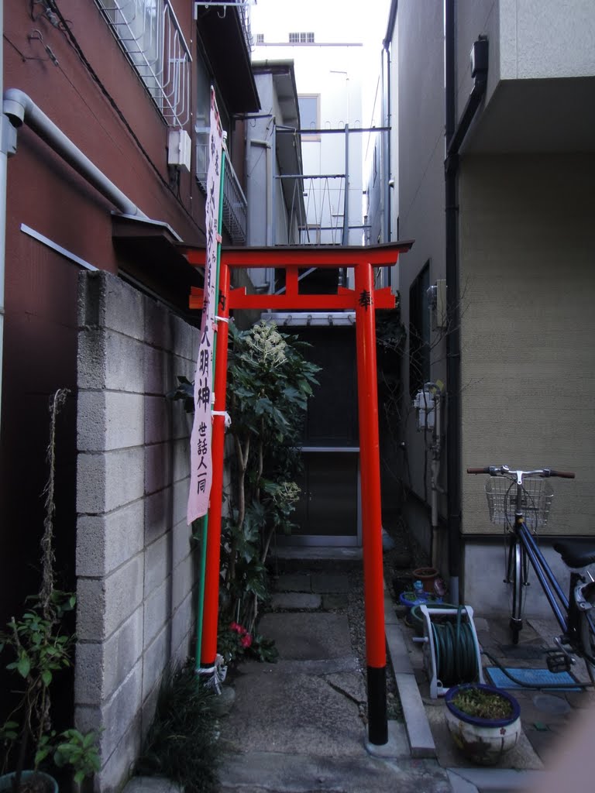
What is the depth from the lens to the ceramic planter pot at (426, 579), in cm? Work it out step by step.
Edge pixels: (413, 574), (438, 574)
Actual size across the view ~ 25.9 cm
Size in pixels = 438 - 413 = 25 px
Focal length ~ 570 px
Depth = focal length * actual size / size in pixels = 570 * 25.9 / 25 = 590.5 cm
